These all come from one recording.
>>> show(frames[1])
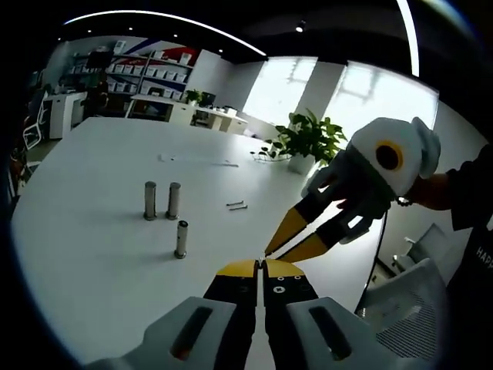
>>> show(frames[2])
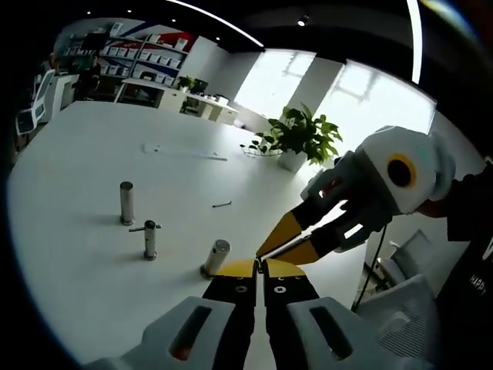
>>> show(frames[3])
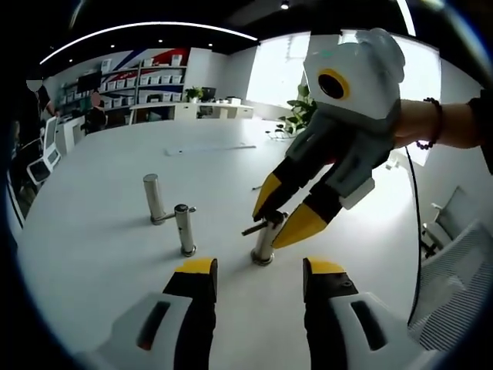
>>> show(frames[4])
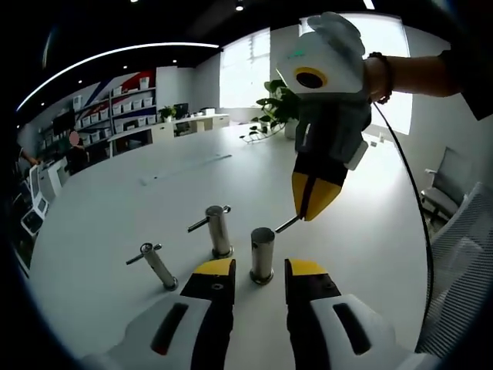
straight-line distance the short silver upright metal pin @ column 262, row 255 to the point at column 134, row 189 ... 0.36 meters
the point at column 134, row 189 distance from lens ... 0.32 meters
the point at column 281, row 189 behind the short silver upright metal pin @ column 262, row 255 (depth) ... 0.20 meters
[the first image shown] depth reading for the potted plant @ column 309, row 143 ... 0.79 meters
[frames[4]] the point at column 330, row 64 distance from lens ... 0.08 meters
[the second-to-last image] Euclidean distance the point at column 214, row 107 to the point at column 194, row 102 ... 1.06 meters
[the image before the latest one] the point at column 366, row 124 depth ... 0.10 meters
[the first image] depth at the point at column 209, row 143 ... 0.75 meters
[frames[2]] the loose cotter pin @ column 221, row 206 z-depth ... 0.34 meters
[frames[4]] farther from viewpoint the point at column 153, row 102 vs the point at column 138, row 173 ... the point at column 153, row 102
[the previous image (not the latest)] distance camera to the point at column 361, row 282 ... 0.15 meters
